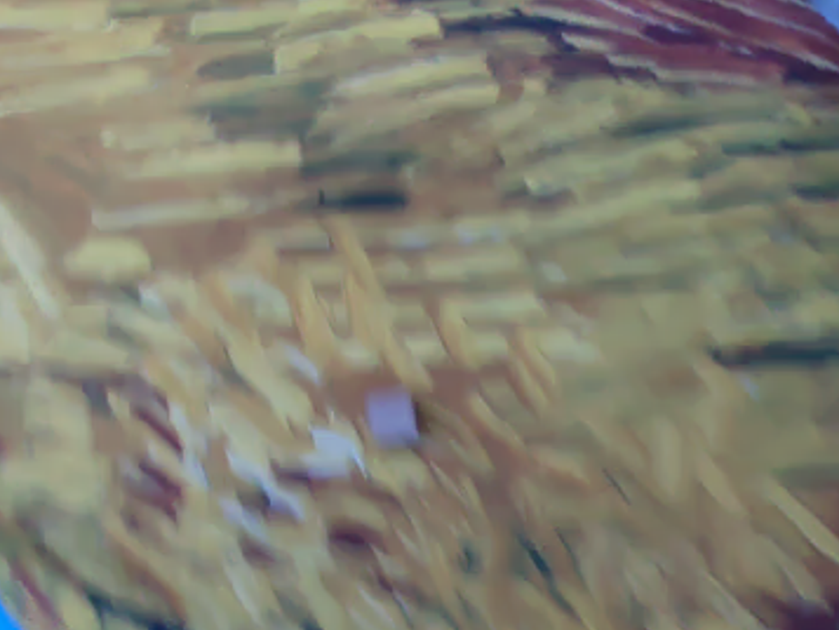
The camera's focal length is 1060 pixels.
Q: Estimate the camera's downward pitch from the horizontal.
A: ~86°
